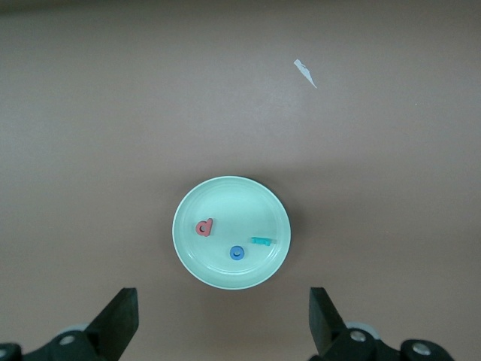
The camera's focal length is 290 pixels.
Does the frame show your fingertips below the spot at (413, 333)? No.
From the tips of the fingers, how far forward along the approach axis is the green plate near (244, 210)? 33.4cm from the fingertips.
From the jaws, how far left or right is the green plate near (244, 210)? From here, 1.3cm to the right.
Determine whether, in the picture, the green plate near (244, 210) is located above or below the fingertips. In the picture, the green plate near (244, 210) is above the fingertips.
